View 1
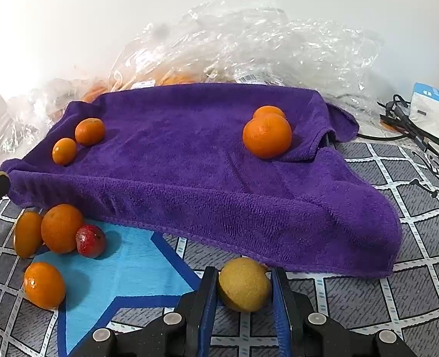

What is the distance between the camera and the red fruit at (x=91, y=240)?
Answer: About 139 mm.
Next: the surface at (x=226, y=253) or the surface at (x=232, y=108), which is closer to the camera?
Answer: The surface at (x=226, y=253).
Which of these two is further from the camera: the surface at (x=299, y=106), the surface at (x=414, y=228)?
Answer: The surface at (x=299, y=106).
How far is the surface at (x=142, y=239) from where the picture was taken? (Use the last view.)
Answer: About 155 mm.
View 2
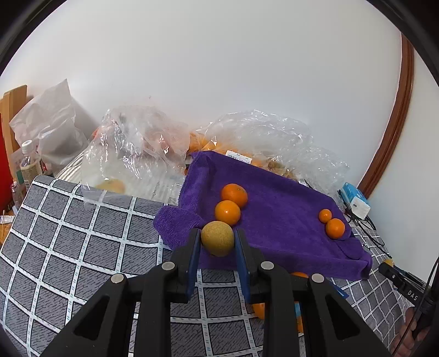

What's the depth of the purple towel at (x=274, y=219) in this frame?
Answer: About 266 mm.
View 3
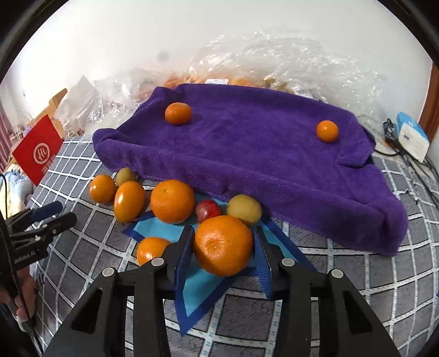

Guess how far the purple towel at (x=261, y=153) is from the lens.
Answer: About 187 mm.
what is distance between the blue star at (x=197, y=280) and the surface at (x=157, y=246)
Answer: About 40 mm.
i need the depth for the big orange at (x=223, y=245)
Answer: About 96 mm.
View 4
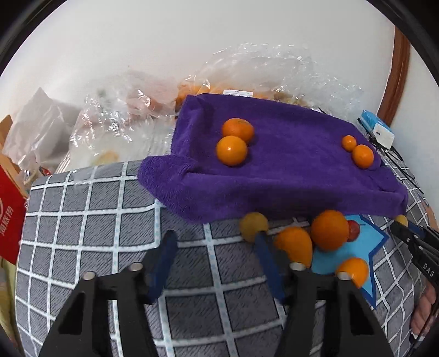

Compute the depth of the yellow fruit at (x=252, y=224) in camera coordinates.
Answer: About 126 mm.
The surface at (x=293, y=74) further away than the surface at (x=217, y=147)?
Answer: Yes.
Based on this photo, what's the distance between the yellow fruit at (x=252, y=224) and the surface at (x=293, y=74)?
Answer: About 375 mm.
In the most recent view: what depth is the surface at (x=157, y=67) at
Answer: About 301 mm.
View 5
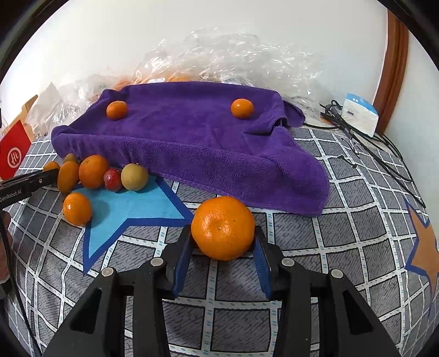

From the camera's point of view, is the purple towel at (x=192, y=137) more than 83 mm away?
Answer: Yes.
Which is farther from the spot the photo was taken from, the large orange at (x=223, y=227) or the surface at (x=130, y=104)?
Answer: The surface at (x=130, y=104).
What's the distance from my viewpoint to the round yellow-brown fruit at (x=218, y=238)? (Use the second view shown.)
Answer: About 107 mm.
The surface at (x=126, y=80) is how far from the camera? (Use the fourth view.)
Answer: About 209 mm.
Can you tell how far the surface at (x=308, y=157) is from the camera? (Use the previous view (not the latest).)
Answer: About 210 mm.
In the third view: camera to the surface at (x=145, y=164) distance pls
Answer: About 164 mm.
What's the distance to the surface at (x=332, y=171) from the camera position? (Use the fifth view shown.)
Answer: About 170 mm.
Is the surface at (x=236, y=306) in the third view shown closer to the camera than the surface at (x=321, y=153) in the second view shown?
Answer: Yes.
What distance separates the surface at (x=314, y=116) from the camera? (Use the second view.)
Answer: About 408 mm.
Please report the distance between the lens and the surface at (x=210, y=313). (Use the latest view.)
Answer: About 85 mm.
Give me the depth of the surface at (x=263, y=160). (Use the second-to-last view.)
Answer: About 196 mm.
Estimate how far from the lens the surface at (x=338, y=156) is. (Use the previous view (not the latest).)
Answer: About 222 mm.
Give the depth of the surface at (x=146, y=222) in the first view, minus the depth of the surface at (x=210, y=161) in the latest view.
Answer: 22 mm.
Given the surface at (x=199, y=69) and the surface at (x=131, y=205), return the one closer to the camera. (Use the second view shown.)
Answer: The surface at (x=131, y=205).
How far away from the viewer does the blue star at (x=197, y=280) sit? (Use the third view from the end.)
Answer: About 113 mm.
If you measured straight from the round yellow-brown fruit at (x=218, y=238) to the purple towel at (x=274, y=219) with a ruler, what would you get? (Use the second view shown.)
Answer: About 186 mm.
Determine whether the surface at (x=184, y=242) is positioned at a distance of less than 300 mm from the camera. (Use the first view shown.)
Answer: Yes.
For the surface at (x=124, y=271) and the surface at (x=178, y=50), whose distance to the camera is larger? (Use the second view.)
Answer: The surface at (x=178, y=50).
